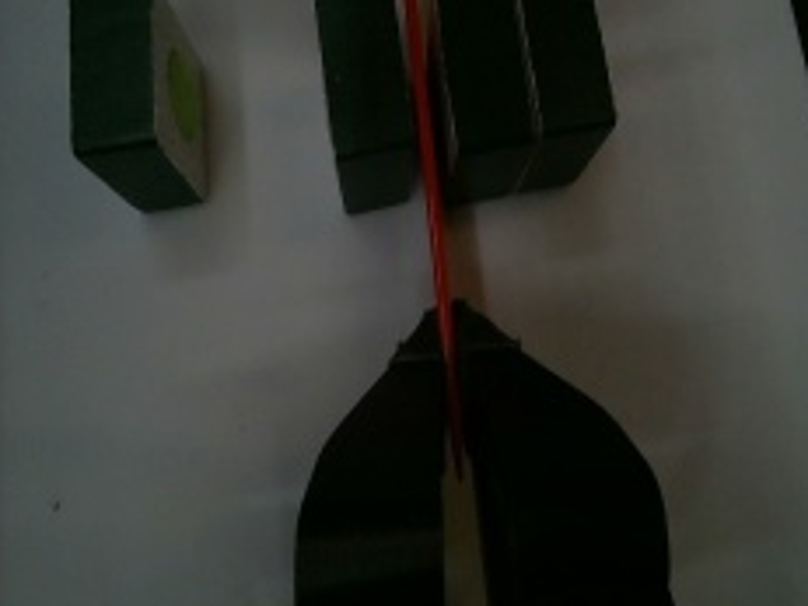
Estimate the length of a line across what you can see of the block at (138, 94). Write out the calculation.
Physical span ≈ 3.2 cm
Edges: (71, 94), (201, 94)
Apparent span = 201 - 71 = 130 px
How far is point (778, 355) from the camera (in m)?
0.145
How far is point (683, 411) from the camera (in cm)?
14.3
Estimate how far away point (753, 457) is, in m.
0.141
